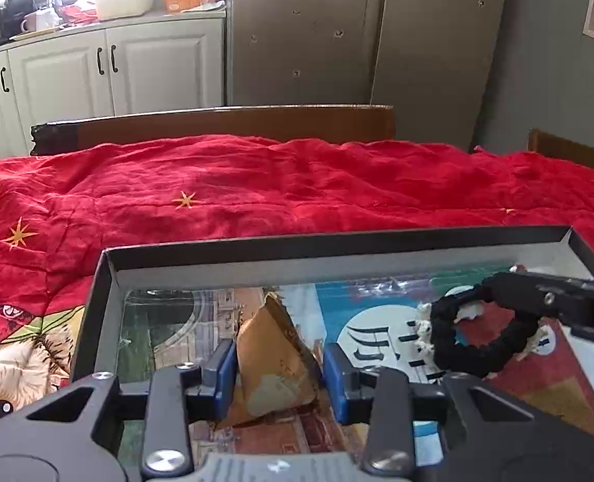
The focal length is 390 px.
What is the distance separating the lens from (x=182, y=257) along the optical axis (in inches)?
7.63

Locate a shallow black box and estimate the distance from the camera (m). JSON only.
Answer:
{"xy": [336, 246], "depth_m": 0.210}

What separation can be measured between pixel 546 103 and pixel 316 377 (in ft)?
4.344

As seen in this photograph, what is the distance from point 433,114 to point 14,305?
134.9cm

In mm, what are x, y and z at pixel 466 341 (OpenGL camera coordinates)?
(96, -55, -196)

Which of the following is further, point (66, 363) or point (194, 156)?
point (194, 156)

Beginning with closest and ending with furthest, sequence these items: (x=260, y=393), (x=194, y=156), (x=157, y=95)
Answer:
(x=260, y=393) → (x=194, y=156) → (x=157, y=95)

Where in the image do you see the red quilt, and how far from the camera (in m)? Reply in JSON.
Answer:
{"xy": [233, 188], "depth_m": 0.297}

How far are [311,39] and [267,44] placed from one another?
5.26 inches

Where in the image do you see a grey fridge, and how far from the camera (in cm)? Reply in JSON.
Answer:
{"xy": [362, 18], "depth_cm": 102.2}

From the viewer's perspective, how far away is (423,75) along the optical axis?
1163mm

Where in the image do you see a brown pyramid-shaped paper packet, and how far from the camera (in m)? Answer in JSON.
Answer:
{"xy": [271, 363], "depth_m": 0.133}

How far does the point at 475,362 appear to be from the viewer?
17.1 centimetres

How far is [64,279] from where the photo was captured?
214 millimetres

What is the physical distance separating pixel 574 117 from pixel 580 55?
0.205 meters

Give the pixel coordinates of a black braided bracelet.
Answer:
(465, 337)

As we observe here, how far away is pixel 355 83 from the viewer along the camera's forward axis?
1.152 m

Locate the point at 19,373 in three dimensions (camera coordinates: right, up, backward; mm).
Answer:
(-147, -69, -156)

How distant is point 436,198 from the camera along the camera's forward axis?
0.326m

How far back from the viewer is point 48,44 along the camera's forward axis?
3.710ft

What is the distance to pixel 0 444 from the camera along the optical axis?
1.96 inches

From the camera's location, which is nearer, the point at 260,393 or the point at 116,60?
the point at 260,393

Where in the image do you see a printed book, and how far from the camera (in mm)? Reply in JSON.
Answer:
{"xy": [387, 322], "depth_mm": 202}
